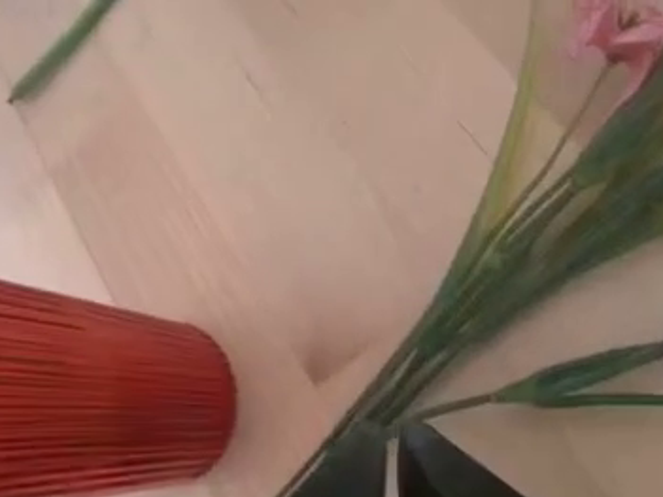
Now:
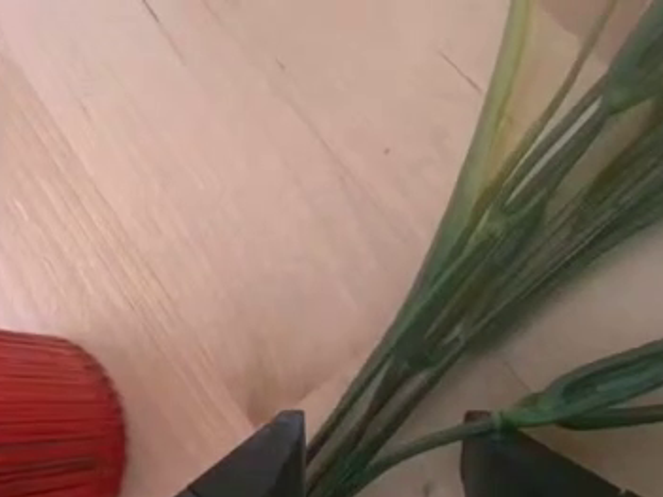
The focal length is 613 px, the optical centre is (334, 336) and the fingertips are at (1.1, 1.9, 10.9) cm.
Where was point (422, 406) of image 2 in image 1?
[440, 379]
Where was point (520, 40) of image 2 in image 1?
[520, 124]
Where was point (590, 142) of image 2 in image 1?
[562, 207]
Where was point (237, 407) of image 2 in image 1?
[300, 366]
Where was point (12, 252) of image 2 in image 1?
[136, 248]
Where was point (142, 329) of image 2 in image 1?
[234, 309]
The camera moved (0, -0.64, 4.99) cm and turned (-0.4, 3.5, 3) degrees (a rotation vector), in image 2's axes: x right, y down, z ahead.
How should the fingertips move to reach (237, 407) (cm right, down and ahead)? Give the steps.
Match in image 1: (300, 366)
Lens distortion: small
Corrected for the turn = (300, 366) rotated by (0.4, -3.5, -3) degrees = (264, 365)
Parallax in y = 365 − 407 = -42 px
Pixels from centre = 365 − 336 = 29 px
Depth = (focal length × move down − pixels from centre × move ahead) / parallax = (613 × (-0.64) − 29 × 4.99) / (-42) = (-392.32 − 144.71) / (-42) = -537.03 / (-42) = 12.8 cm
Right of the camera = (x − centre x) × depth / focal length = (237 − 334) × 12.8 / 613 = -2.0 cm
Down from the camera = (y − centre y) × depth / focal length = (407 − 336) × 12.8 / 613 = 1.5 cm
From the fingertips = (right, down, depth) − fingertips = (-2.0, 1.5, 12.8) − (1.1, 1.9, 10.9) = (-3.1, -0.4, 1.9) cm
Is that point where the fingertips would close? no
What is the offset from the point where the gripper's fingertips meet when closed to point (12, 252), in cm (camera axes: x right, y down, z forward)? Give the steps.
Match in image 1: (136, 248)
Lens distortion: small
Corrected for the turn = (136, 248) rotated by (0.4, -3.5, -3) degrees = (89, 253)
Parallax in x = 89 − 12 = 77 px
Pixels from centre = 89 − 334 = -245 px
Depth = (focal length × move right − pixels from centre × move ahead) / parallax = (613 × 0 − (-245) × 4.99) / 77 = (0 − (-1222.55)) / 77 = 1222.55 / 77 = 15.9 cm
Right of the camera = (x − centre x) × depth / focal length = (12 − 334) × 15.9 / 613 = -8.4 cm
Down from the camera = (y − centre y) × depth / focal length = (252 − 336) × 15.9 / 613 = -2.2 cm
From the fingertips = (right, down, depth) − fingertips = (-8.4, -2.2, 15.9) − (1.1, 1.9, 10.9) = (-9.5, -4.1, 5.0) cm
Is that point where the fingertips would close? no
